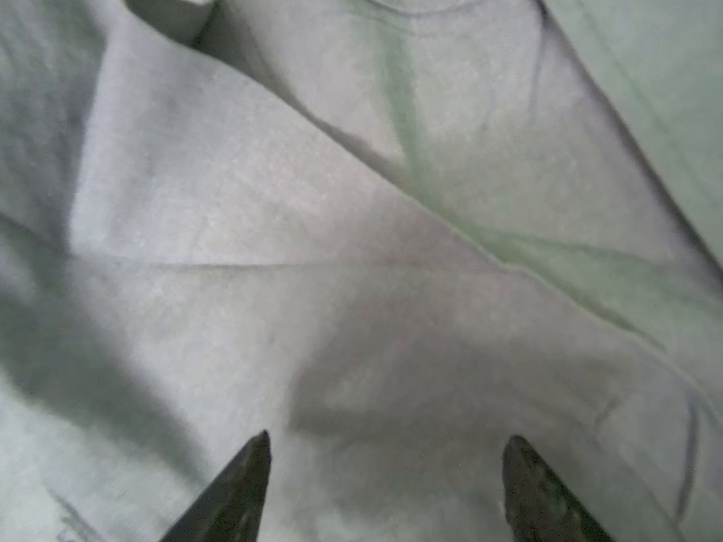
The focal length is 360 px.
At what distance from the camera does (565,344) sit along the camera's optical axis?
0.318 ft

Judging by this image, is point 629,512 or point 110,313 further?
point 110,313

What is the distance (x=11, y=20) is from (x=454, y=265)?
5.82 inches

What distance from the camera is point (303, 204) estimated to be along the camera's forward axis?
0.370 feet

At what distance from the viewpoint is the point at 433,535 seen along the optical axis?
109mm

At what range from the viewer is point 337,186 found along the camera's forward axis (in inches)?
4.34

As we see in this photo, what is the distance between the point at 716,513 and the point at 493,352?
63 mm

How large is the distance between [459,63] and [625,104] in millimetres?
46

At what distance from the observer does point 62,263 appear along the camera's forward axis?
11.9 centimetres

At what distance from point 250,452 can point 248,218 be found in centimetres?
6.2

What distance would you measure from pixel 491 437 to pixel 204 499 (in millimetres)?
73

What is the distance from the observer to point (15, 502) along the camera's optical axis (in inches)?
5.10

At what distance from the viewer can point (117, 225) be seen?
0.115 meters

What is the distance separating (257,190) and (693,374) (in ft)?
0.421

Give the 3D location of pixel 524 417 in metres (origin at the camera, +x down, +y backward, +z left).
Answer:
(0.038, -0.100, -0.046)

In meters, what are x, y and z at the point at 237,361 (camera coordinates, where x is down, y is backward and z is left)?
(0.027, -0.123, 0.040)

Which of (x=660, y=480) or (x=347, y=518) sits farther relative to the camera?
(x=347, y=518)

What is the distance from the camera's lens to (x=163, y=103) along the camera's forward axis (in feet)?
0.348

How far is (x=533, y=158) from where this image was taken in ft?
0.321

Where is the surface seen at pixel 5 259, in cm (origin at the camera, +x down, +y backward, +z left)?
(-0.3, -11.0, 10.0)
